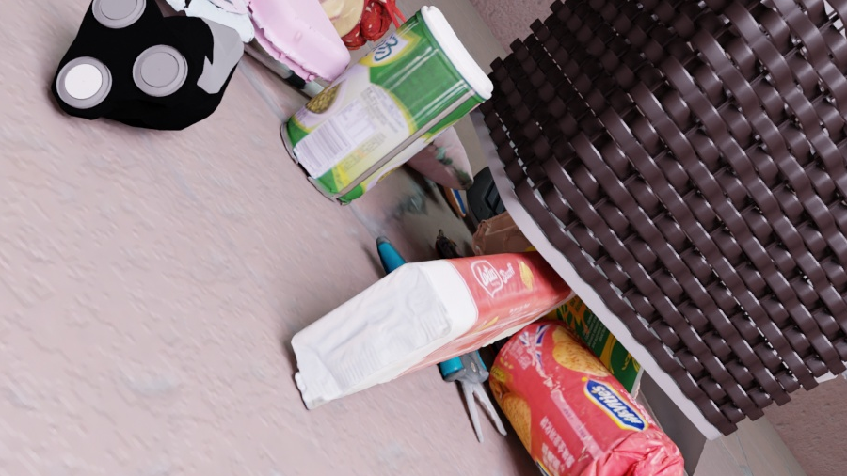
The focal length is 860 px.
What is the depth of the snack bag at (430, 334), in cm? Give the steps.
Opposite edges: (294, 376), (562, 279)
Real size across the view ≈ 15.2 cm
Size in the image = √((562 - 294)² + (376 - 279)²) = 285 px
Distance = focal length · real size / size in the image = 860 · 15.2 / 285 = 45.9 cm
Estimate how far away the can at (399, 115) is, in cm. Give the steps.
Opposite edges: (304, 171), (465, 47)
Real size across the view ≈ 12.7 cm
Size in the image = √((465 - 304)² + (171 - 47)²) = 203 px
Distance = focal length · real size / size in the image = 860 · 12.7 / 203 = 53.8 cm
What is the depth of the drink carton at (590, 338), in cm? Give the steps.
Opposite edges: (556, 308), (639, 387)
Real size across the view ≈ 8.3 cm
Size in the image = √((639 - 556)² + (387 - 308)²) = 115 px
Distance = focal length · real size / size in the image = 860 · 8.3 / 115 = 62.1 cm
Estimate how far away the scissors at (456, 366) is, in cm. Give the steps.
Opposite edges: (395, 247), (497, 429)
Real size across the view ≈ 13.5 cm
Size in the image = √((497 - 395)² + (429 - 247)²) = 209 px
Distance = focal length · real size / size in the image = 860 · 13.5 / 209 = 55.6 cm
